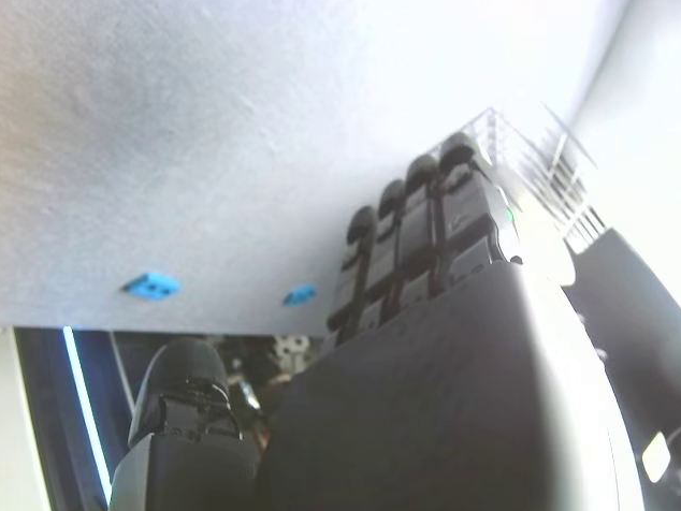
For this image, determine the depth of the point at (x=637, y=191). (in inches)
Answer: Around 18.2 in.
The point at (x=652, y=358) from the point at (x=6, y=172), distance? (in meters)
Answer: ~0.734 m
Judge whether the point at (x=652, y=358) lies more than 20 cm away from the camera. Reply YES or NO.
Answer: YES.
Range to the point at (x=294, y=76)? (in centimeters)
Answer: 22.7 cm from the camera.
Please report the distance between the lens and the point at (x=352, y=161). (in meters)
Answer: The depth is 0.329 m.
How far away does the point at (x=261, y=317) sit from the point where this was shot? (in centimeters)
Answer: 58.2 cm or so.
